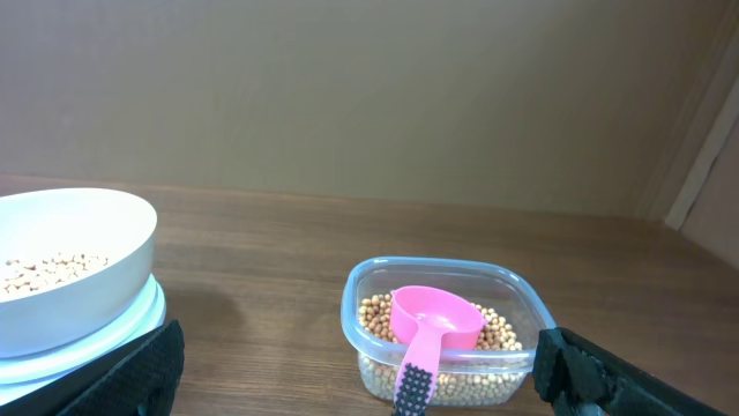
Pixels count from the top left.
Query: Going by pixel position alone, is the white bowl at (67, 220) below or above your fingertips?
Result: above
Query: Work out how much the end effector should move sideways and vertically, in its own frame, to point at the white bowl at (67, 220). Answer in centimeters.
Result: 28.1 centimetres left / 8.4 centimetres down
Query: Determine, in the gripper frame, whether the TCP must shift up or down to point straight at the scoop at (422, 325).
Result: down
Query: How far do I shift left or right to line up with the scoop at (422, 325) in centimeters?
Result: 3.9 centimetres right
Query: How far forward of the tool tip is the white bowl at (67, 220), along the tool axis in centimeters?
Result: 23.7 centimetres
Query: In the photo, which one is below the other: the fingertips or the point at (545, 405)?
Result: the point at (545, 405)
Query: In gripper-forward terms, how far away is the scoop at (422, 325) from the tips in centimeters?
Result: 13.5 centimetres
